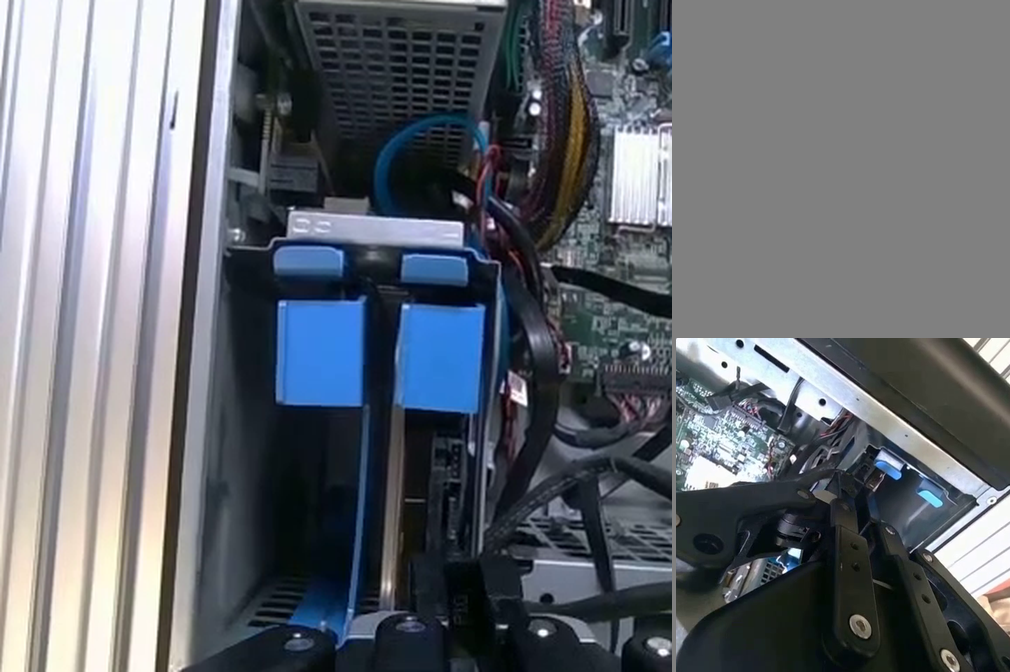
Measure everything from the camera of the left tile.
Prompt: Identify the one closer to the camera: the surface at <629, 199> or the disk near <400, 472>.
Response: That's the disk near <400, 472>.

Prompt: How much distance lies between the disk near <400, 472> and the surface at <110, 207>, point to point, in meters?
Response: My estimate is 0.234 meters.

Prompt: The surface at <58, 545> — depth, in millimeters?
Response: 333 millimeters, roughly.

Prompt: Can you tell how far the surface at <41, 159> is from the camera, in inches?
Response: 13.9 inches or so.

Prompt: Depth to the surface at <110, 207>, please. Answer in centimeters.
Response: I'd say 34.8 centimeters.

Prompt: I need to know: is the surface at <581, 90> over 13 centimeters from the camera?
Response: Yes

